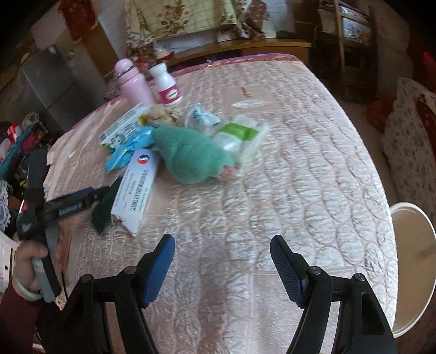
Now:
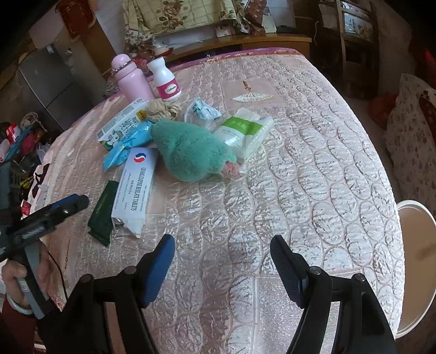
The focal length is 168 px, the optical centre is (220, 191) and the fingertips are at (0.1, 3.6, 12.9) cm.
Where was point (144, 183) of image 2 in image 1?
[145, 185]
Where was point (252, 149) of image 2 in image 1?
[249, 154]
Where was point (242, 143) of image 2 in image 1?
[239, 148]
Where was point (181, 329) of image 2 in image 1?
[180, 324]
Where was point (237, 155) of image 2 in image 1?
[234, 159]
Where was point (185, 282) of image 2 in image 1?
[184, 279]
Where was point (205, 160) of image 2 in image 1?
[205, 164]
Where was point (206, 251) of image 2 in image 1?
[205, 249]
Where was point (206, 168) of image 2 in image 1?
[205, 171]
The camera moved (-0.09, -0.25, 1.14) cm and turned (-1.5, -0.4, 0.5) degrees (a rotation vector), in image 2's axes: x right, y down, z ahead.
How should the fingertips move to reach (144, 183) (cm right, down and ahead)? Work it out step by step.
In image 1: (145, 185)
Lens distortion: small
Without the rotation = (145, 185) rotated by (1.5, 0.4, -0.5) degrees = (146, 181)
Parallax in x = 146 - 144 = 2 px, too small to triangulate
Estimated depth ≈ 19.3 cm
Right of the camera ≈ -9.5 cm
Down from the camera ≈ -1.0 cm
From the fingertips = (right, down, depth) - fingertips = (-9.5, -1.0, 19.3) - (0.1, 3.6, 12.9) = (-9.6, -4.6, 6.4) cm
Is that point where the fingertips would close? no
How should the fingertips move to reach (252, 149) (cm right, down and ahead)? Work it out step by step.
In image 1: (249, 154)
Lens distortion: small
Without the rotation = (249, 154) rotated by (1.5, 0.4, -0.5) degrees = (250, 149)
Parallax in x = 250 - 252 = -2 px, too small to triangulate
Estimated depth ≈ 18.4 cm
Right of the camera ≈ 3.6 cm
Down from the camera ≈ -4.8 cm
From the fingertips = (right, down, depth) - fingertips = (3.6, -4.8, 18.4) - (0.1, 3.6, 12.9) = (3.5, -8.4, 5.5) cm
Is that point where the fingertips would close? no
